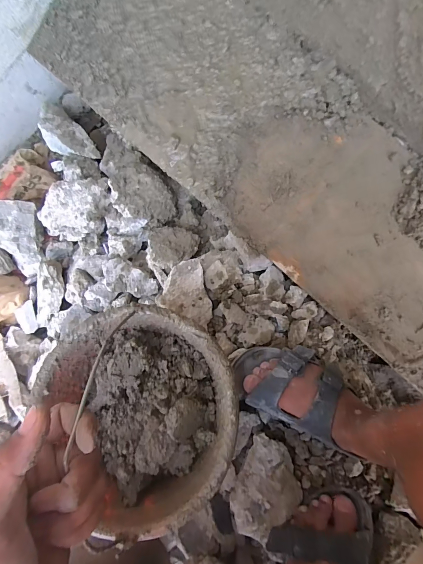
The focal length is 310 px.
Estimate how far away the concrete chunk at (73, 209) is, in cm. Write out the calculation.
Endpoints: (37, 213), (105, 213)
Real size ≈ 13.9 cm
Apparent size = 105 - 37 = 68 px
Distance = focal length · real size / apparent size = 310 · 13.9 / 68 = 63.4 cm
